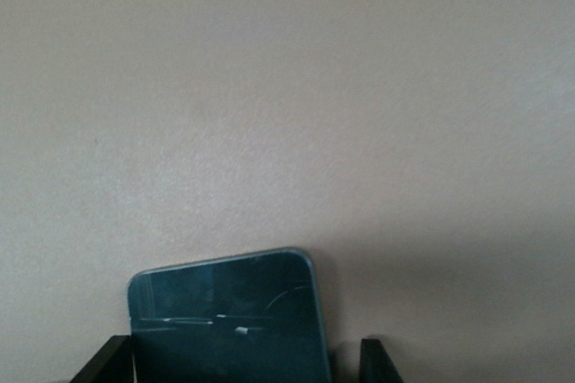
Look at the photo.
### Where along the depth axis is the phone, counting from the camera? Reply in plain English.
I'd say 0.141 metres.

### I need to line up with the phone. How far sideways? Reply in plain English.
It comes to 0.007 metres left.

